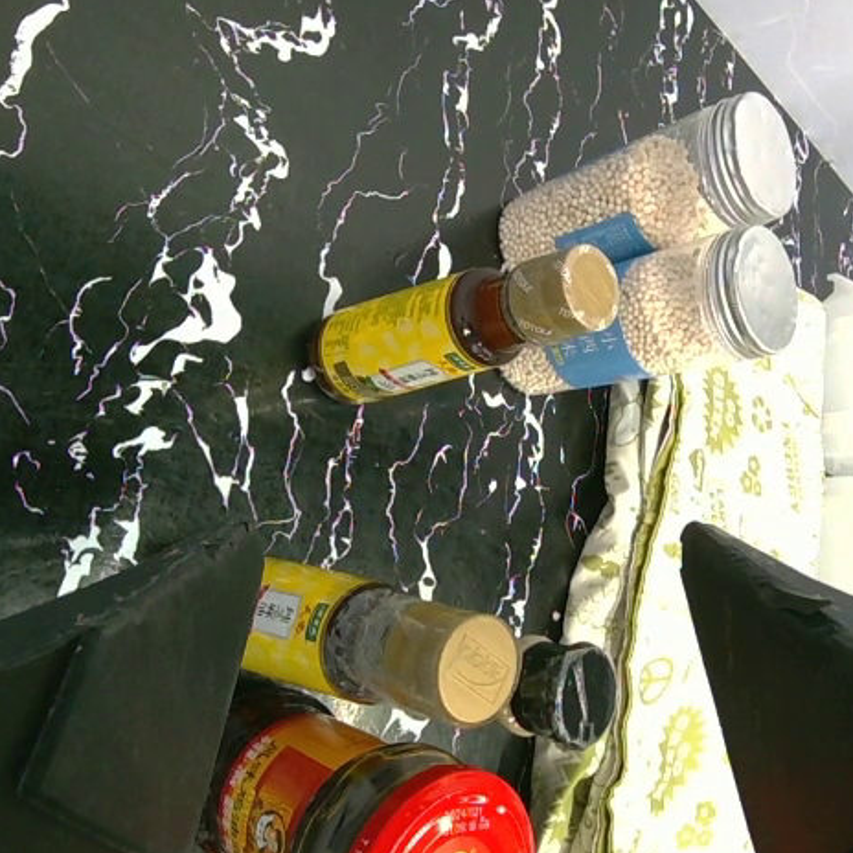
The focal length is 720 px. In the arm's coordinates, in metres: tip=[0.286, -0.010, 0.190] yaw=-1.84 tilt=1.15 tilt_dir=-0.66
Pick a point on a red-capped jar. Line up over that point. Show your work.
Red-capped jar: pixel (311, 796)
Where the gripper would land: (179, 532)
Gap right in the picture ≈ 0.013 m
Gap up in the picture ≈ -0.078 m
Picture right, in the arm's axes = (cos(yaw), sin(yaw)) = (cos(-1.84), sin(-1.84)) = (-0.266, -0.964)
Picture up, in the arm's axes = (-sin(yaw), cos(yaw)) = (0.964, -0.266)
Move = gap right × picture right + gap up × picture up = 0.013 × (-0.266, -0.964) + (-0.078) × (0.964, -0.266) = (-0.079, 0.008) m
Goal = tip + move = (0.286, -0.010) + (-0.079, 0.008) = (0.207, -0.002) m
Length of the move = √((-0.079)² + 0.008²) = 0.079 m
Lined up already (within 0.02 m)? 0.079 ≥ 0.02, so no
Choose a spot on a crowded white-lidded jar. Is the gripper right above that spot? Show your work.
Crowded white-lidded jar: pixel (716, 171)
Where the gripper would land: (179, 532)
Gap right in the picture ≈ 0.169 m
Gap up in the picture ≈ 0.160 m
Picture right, in the arm's axes = (cos(yaw), sin(yaw)) = (cos(-1.84), sin(-1.84)) = (-0.266, -0.964)
Picture up, in the arm's axes = (-sin(yaw), cos(yaw)) = (0.964, -0.266)
Move = gap right × picture right + gap up × picture up = 0.169 × (-0.266, -0.964) + 0.160 × (0.964, -0.266) = (0.109, -0.205) m
Goal = tip + move = (0.286, -0.010) + (0.109, -0.205) = (0.395, -0.215) m
Length of the move = √(0.109² + (-0.205)²) = 0.232 m
Lined up (within 0.02 m)? 0.232 ≥ 0.02, so no
